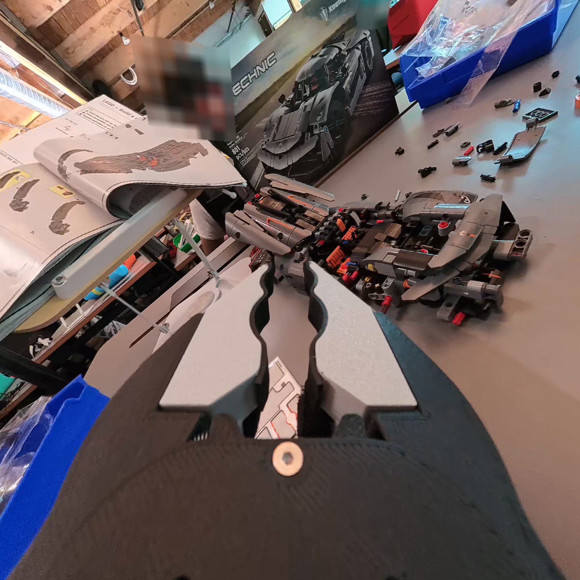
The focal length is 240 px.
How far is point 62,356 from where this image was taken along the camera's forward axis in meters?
1.800

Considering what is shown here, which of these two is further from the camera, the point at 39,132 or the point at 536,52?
the point at 39,132

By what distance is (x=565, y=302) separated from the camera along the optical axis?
146 mm

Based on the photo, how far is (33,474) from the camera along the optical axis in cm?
16.7

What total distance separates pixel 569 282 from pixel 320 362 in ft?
0.604

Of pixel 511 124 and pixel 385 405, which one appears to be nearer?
pixel 385 405

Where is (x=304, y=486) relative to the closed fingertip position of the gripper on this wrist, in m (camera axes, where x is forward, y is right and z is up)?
(-0.106, 0.003, -0.052)

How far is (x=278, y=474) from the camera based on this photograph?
47 mm

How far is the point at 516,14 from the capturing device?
362mm

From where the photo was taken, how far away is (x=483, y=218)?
16.6cm

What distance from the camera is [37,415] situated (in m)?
0.231

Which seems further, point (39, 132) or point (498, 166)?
point (39, 132)

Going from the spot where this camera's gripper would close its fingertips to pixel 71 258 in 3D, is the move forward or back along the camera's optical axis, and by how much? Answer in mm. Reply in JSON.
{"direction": "forward", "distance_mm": 150}

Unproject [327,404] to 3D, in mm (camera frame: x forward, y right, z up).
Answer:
(72, 11, -34)

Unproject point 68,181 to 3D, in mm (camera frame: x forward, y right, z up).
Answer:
(328, -298, 146)

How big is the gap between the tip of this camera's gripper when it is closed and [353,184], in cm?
36.0

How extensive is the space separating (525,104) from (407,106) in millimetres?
326

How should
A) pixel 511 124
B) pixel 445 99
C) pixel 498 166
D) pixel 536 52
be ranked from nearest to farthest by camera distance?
1. pixel 498 166
2. pixel 511 124
3. pixel 536 52
4. pixel 445 99

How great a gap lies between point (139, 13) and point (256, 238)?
645.1cm

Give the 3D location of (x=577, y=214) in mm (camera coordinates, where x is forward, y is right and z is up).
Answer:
(177, 210, 55)

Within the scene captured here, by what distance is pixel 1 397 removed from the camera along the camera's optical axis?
1.812 m

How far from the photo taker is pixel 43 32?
11.105ft

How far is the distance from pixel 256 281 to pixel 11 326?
1.102 feet

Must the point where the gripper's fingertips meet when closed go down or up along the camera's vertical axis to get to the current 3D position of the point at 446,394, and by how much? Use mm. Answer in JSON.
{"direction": "down", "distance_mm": 44}

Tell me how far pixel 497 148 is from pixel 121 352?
0.735 metres

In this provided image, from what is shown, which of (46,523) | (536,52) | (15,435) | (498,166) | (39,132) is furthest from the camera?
(39,132)

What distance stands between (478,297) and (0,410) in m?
2.766
